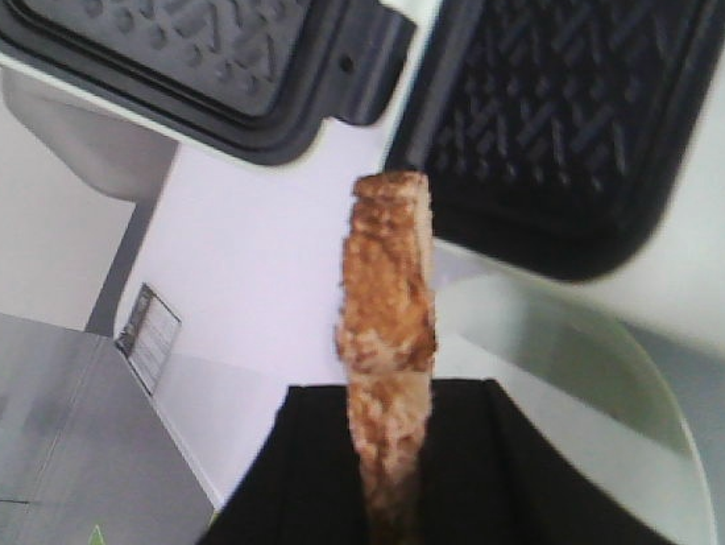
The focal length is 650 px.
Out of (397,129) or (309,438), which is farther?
(397,129)

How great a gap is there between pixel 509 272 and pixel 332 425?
13.2 centimetres

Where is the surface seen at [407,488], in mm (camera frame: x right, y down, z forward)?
(6, 30, 92)

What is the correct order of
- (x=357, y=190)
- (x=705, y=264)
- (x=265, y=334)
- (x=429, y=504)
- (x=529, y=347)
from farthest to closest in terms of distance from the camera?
1. (x=265, y=334)
2. (x=529, y=347)
3. (x=705, y=264)
4. (x=357, y=190)
5. (x=429, y=504)

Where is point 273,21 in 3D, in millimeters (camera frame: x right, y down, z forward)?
(-38, -107, 277)

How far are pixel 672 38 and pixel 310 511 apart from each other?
0.593ft

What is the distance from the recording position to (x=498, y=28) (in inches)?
10.25

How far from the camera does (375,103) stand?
293 millimetres

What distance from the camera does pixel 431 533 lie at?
3.29 inches

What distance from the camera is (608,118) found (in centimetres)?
20.6

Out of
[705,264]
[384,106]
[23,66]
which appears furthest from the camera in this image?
[384,106]

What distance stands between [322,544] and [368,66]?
0.24 metres

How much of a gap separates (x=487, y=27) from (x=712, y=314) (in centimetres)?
15.8

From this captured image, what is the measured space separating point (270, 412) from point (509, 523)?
379 mm

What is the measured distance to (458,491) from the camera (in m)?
0.09

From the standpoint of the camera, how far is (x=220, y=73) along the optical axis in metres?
0.27

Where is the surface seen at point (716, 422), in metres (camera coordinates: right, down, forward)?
(0.117, 0.050, 0.215)

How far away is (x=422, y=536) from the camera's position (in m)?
0.09

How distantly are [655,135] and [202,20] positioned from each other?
0.597 ft

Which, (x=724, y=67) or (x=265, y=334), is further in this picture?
(x=265, y=334)

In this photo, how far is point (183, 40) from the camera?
265mm

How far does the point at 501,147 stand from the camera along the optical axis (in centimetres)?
24.1

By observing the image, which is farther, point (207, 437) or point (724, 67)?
point (207, 437)
